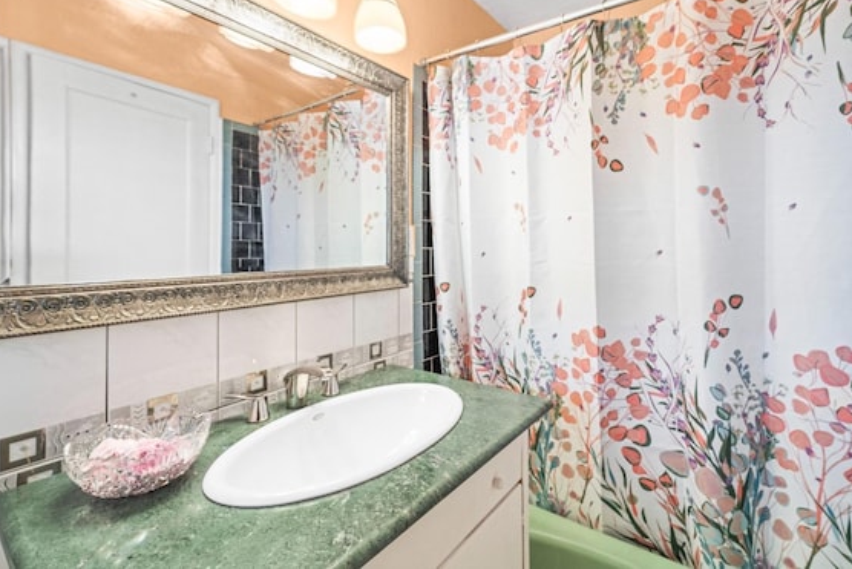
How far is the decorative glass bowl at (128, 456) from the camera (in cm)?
64.5
